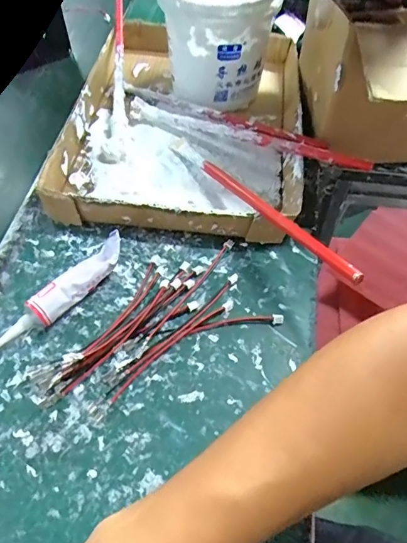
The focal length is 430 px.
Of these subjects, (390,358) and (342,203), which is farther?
(342,203)

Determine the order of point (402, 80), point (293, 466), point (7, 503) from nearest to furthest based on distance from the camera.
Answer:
point (293, 466), point (7, 503), point (402, 80)

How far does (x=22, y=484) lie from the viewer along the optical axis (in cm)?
28.4

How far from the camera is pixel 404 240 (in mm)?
913

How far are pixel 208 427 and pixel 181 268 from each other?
0.445 feet

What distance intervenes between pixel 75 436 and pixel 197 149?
1.017 feet

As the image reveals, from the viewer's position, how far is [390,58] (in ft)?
1.048

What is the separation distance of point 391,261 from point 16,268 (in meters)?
0.751

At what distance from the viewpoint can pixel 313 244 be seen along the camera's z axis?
31.2 centimetres

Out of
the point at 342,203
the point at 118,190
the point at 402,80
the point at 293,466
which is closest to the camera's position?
the point at 293,466

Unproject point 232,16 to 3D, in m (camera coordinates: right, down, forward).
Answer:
(0.027, -0.244, 0.415)

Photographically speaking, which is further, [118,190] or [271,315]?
[118,190]

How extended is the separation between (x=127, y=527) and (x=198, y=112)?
15.89 inches

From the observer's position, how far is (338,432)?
206 mm

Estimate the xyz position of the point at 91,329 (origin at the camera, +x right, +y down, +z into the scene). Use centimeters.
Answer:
(-9.0, 4.6, 34.6)

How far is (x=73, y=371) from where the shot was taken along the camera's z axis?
320mm

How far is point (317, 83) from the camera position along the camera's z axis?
1.451 feet

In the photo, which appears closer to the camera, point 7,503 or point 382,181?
point 7,503

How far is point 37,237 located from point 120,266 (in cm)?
8.9

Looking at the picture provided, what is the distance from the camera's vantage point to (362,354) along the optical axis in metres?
0.220

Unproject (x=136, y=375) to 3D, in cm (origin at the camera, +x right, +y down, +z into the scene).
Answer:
(-5.0, 7.8, 32.5)

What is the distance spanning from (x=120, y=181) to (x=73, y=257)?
96 mm

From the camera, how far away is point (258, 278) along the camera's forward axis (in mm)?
374
